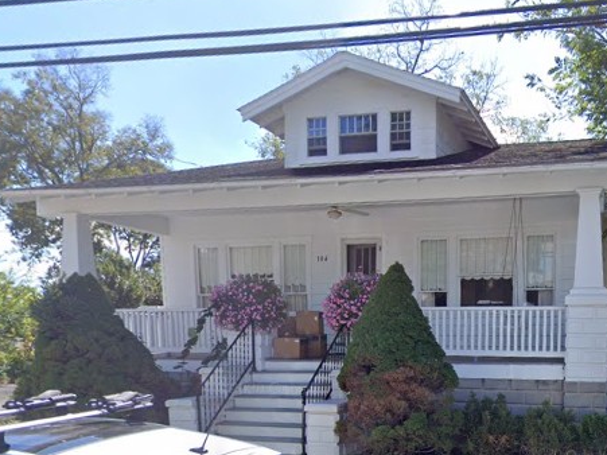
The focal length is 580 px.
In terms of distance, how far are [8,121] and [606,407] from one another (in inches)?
1041

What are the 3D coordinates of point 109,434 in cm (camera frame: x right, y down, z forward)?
(-108, 116, 332)

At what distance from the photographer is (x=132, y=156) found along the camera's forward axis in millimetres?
28830

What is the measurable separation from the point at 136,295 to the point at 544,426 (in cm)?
1808

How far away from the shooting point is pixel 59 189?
10016mm

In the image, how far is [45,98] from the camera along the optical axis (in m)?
27.3

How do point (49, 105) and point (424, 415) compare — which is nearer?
point (424, 415)

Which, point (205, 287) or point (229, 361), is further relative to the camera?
point (205, 287)

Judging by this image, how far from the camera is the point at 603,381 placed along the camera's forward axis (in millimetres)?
7341

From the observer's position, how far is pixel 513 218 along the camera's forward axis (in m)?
10.2

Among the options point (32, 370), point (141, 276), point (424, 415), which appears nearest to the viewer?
point (424, 415)

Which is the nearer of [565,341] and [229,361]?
[565,341]

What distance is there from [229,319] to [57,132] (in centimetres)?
2109

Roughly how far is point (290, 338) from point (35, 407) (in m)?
6.09

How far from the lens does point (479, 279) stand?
10483 mm

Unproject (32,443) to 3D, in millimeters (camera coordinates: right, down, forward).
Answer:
(-1395, 1121, 3100)

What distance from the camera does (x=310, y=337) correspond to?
9.90 meters

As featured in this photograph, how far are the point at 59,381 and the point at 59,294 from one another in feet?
4.36

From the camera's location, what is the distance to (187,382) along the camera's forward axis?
9673 mm

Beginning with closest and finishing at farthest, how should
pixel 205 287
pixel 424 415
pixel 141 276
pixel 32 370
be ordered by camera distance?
pixel 424 415
pixel 32 370
pixel 205 287
pixel 141 276

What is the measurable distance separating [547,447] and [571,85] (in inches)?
330

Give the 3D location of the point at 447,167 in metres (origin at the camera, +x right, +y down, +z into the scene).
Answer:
(2.07, -0.86, 8.12)

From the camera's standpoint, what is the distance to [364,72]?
10728mm
